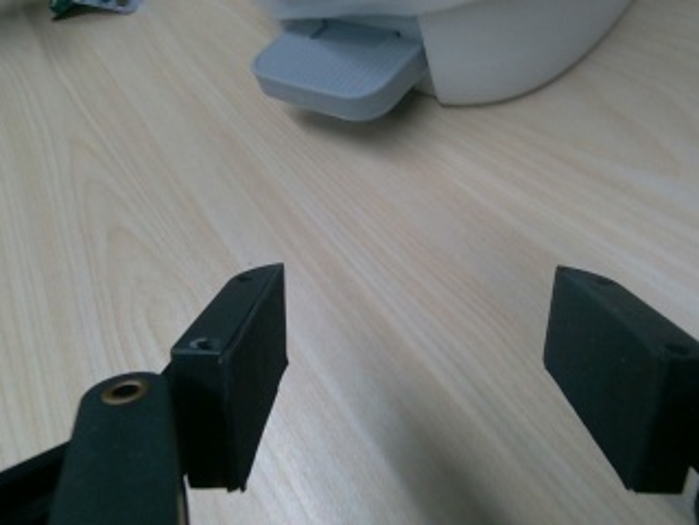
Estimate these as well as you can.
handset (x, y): No handset in view
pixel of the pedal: (339,66)
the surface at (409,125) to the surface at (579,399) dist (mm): 133
